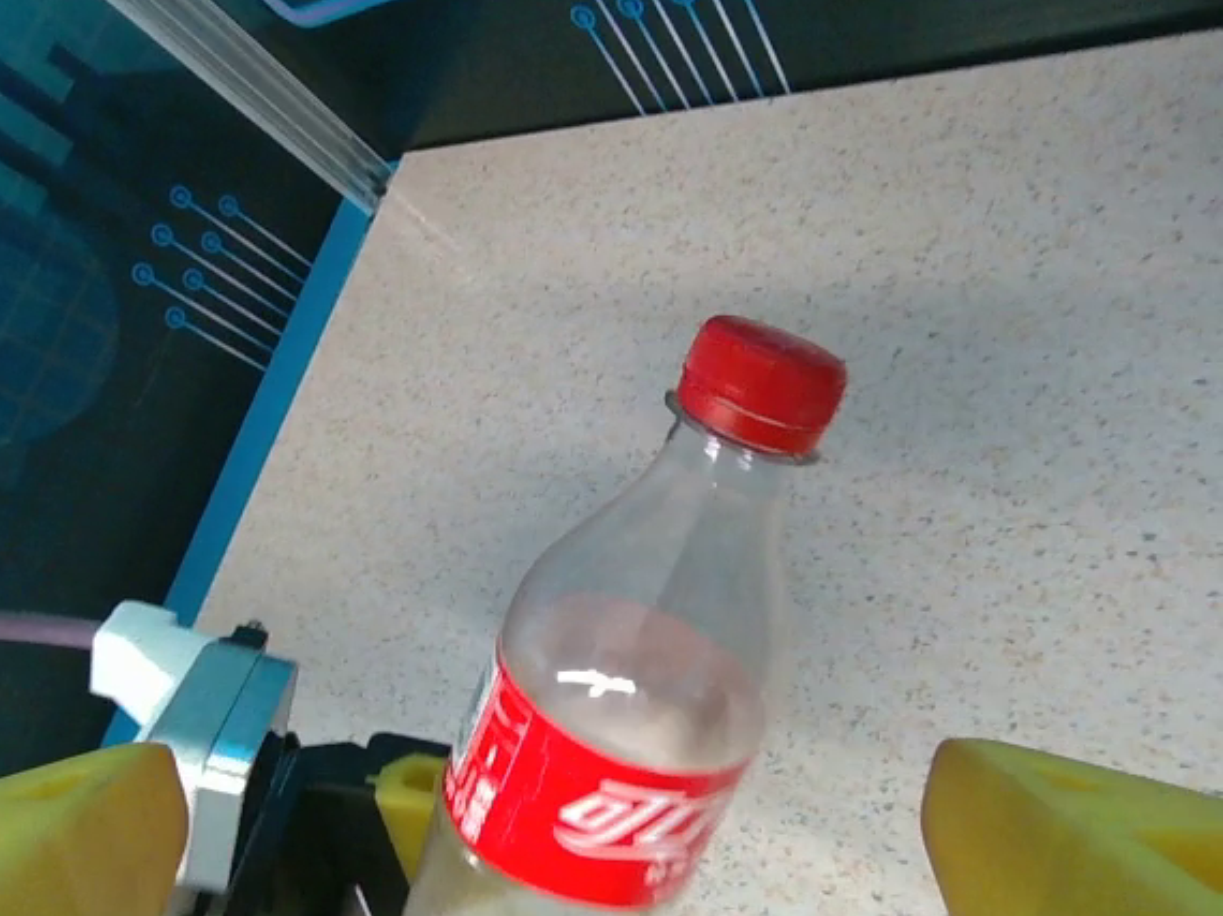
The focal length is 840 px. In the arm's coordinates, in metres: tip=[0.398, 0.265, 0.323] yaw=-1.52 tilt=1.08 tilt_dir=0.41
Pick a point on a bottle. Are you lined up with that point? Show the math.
Bottle: pixel (634, 702)
Where the gripper would land if lowered vertically: (994, 894)
Gap right in the picture ≈ -0.024 m
Gap up in the picture ≈ 0.027 m
Picture right, in the arm's axes = (cos(yaw), sin(yaw)) = (cos(-1.52), sin(-1.52)) = (0.051, -0.999)
Picture up, in the arm's axes = (-sin(yaw), cos(yaw)) = (0.999, 0.051)
Move = gap right * picture right + gap up * picture up = -0.024 * (0.051, -0.999) + 0.027 * (0.999, 0.051) = (0.026, 0.025) m
Goal = tip + move = (0.398, 0.265) + (0.026, 0.025) = (0.424, 0.290) m
Distance to move = sqrt(0.026^2 + 0.025^2) = 0.036 m
Lined up (within 0.02 m)? 0.036 >= 0.02, so no
